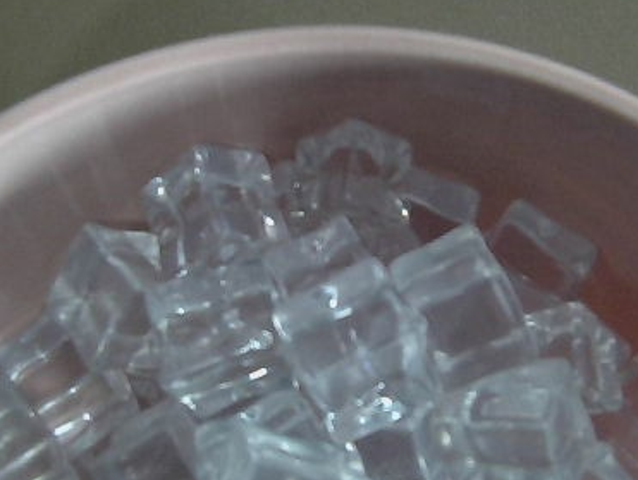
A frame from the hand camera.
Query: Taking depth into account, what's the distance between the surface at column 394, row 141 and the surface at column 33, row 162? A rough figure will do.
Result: roughly 7 centimetres
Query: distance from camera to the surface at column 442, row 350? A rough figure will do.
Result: I'd estimate 15 centimetres.
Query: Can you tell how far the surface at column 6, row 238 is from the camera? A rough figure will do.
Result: Depth: 15 centimetres.
